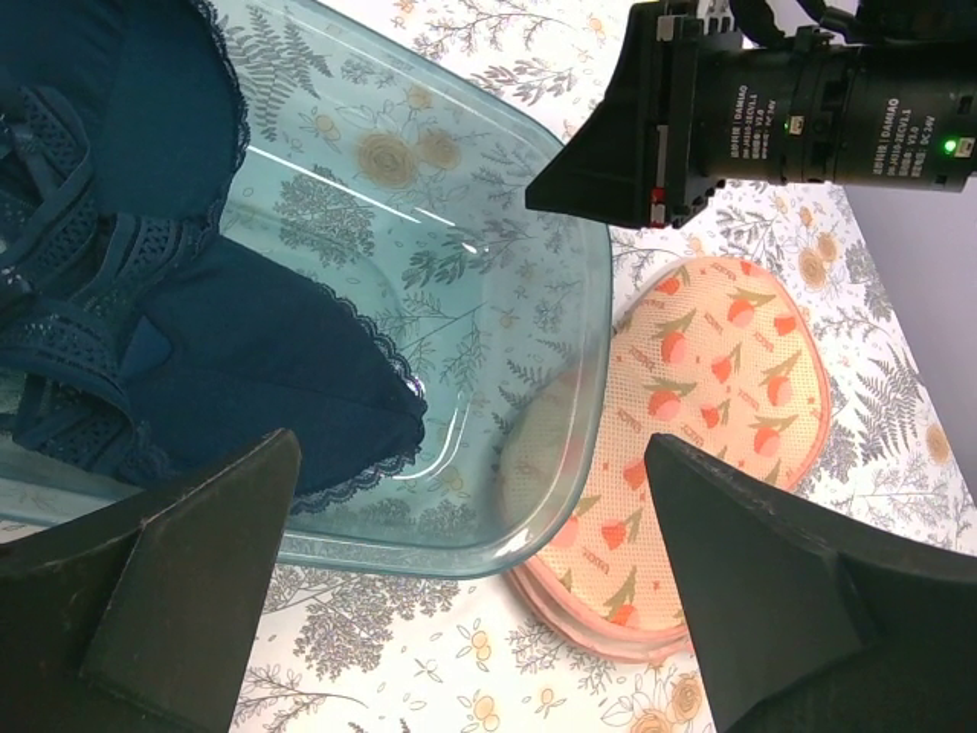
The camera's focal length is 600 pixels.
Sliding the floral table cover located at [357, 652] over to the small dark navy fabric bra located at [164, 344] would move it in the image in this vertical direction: up.
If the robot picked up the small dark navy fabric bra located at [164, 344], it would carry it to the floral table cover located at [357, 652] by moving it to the right in the frame.
